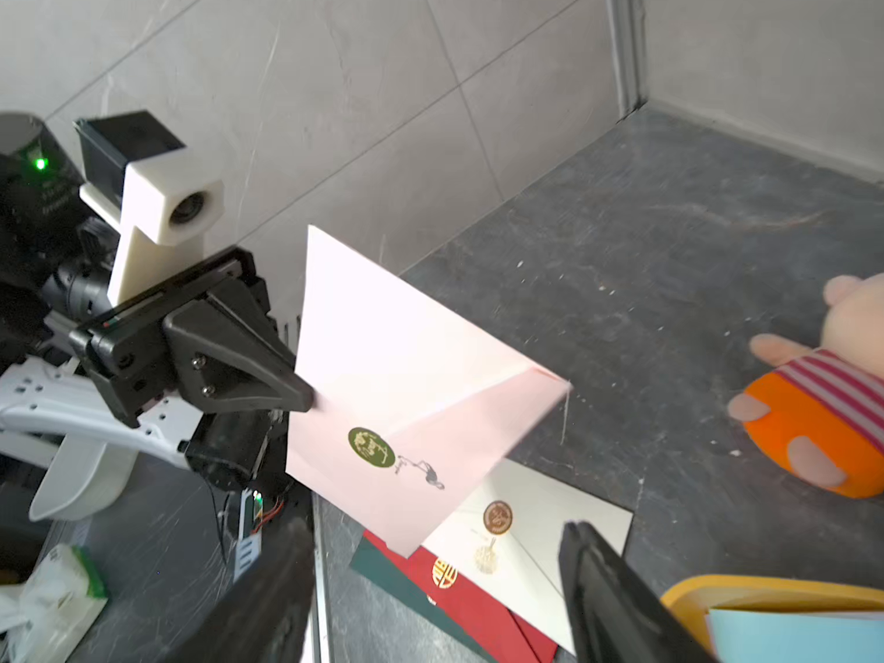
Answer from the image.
When painting this scene from back to front, would the green envelope seen at (372,564) be painted after the pink envelope seen at (430,399)?
No

Considering only the green envelope seen at (372,564) and the pink envelope seen at (430,399), is the green envelope seen at (372,564) in the background or the foreground?
The background

In the camera image, if the gripper moves a little to the left, is it moving away from or toward the green envelope seen at (372,564)?
Toward

